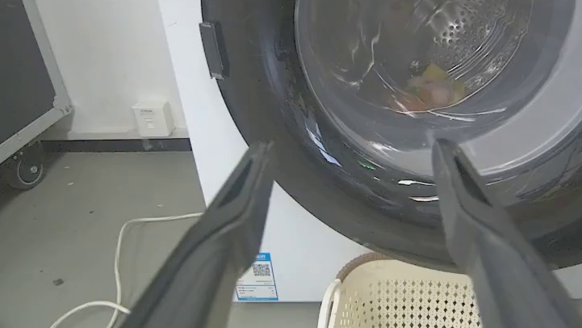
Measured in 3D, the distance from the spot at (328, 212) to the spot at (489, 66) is 0.270 meters.
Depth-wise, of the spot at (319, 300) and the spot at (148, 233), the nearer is the spot at (319, 300).
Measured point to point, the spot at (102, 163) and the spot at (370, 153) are 1.008 meters apart.
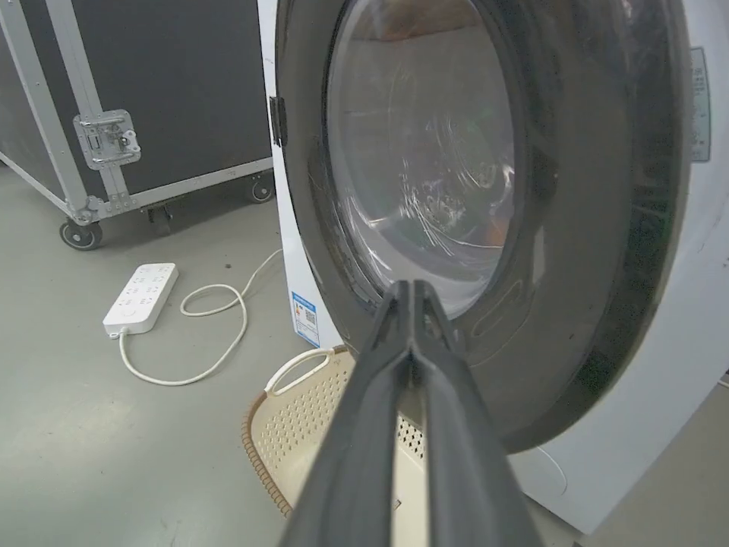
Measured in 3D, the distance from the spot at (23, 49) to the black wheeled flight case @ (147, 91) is 0.250 meters.
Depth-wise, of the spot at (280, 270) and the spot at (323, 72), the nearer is the spot at (323, 72).
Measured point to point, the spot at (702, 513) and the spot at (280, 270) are 1.011 meters apart.
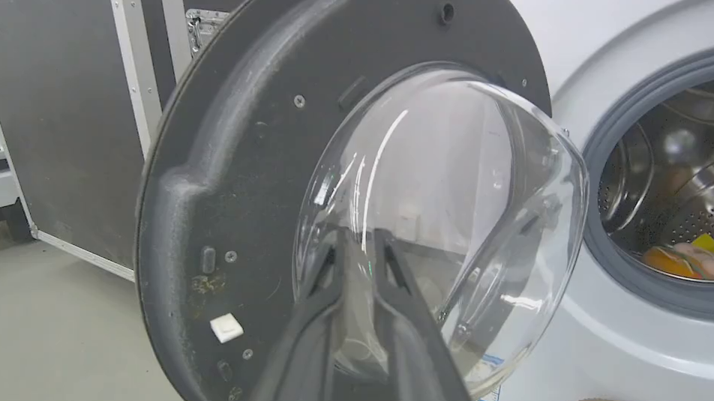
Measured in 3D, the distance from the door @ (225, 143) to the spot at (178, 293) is 0.094 meters.
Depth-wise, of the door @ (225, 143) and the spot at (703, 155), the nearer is the door @ (225, 143).
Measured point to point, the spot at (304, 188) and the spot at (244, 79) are 0.077 meters apart.
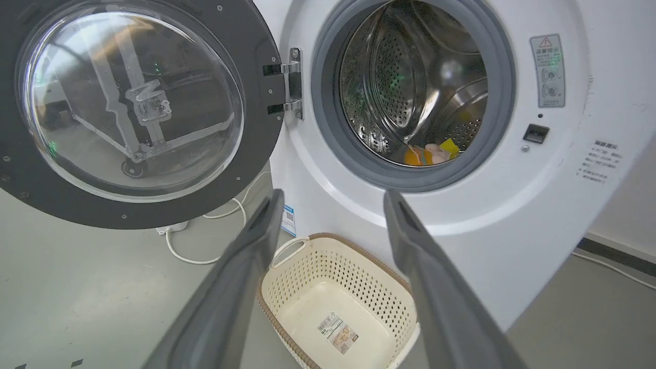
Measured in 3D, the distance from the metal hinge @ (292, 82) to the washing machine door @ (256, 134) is 0.127 meters.
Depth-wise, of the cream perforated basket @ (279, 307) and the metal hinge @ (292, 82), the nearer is the metal hinge.
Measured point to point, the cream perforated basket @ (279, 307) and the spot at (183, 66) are 0.526 meters apart.
